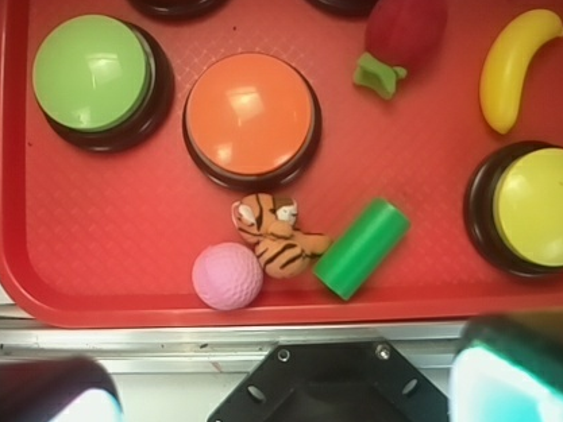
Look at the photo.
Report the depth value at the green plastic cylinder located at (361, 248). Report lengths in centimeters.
26.0 cm
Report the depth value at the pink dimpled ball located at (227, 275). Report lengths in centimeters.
25.5 cm
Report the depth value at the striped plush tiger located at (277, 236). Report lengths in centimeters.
26.1 cm
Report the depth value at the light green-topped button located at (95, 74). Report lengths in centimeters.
25.8 cm
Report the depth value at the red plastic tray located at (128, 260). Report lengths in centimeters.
28.3 cm
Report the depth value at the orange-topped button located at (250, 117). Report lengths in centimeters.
25.3 cm
